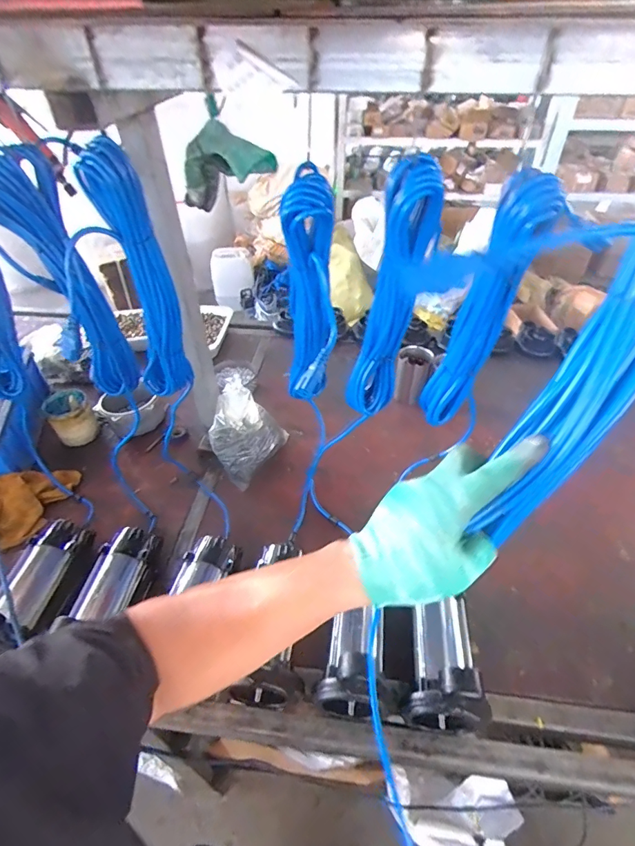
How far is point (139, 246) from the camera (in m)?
0.57
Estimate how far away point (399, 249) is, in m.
0.54
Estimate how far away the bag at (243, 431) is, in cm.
99.5
